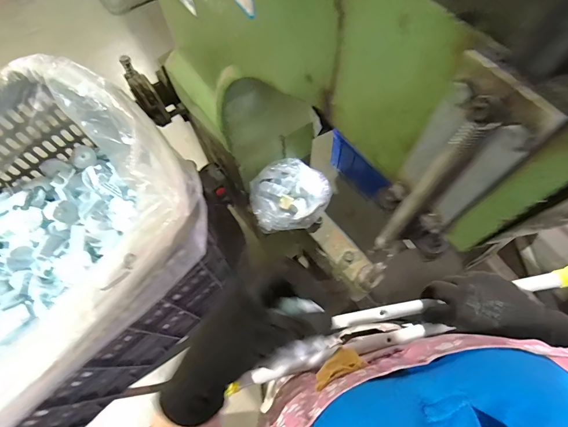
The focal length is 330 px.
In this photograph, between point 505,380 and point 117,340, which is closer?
point 505,380

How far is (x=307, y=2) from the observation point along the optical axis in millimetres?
186

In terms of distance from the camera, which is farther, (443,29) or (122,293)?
(122,293)

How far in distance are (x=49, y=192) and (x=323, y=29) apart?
0.654 meters

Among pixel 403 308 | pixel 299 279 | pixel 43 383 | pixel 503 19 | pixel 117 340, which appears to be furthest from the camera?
pixel 117 340

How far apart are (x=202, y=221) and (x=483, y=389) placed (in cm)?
33.2

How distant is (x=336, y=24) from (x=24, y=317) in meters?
0.646

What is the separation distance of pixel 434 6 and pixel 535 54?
0.142 ft

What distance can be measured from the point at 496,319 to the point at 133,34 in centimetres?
270.1

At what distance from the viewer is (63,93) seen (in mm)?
503

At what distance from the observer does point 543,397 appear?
0.193m

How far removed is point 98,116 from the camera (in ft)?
1.609

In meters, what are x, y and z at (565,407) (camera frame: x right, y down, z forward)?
(0.159, 0.110, 0.187)

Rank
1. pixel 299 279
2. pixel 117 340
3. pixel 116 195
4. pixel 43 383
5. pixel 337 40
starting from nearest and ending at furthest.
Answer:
1. pixel 337 40
2. pixel 299 279
3. pixel 43 383
4. pixel 117 340
5. pixel 116 195

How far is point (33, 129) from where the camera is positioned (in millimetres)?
603

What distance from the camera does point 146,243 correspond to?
0.375 m

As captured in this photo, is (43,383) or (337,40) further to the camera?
(43,383)

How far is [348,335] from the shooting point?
0.472 metres

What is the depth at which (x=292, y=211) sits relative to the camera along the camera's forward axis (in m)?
0.578

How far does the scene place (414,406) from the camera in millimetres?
206

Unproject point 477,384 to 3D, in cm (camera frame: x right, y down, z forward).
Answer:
(12.1, 10.7, 20.5)

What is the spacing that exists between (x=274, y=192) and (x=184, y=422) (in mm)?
391

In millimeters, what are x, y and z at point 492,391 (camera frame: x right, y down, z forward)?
(127, 109, 201)
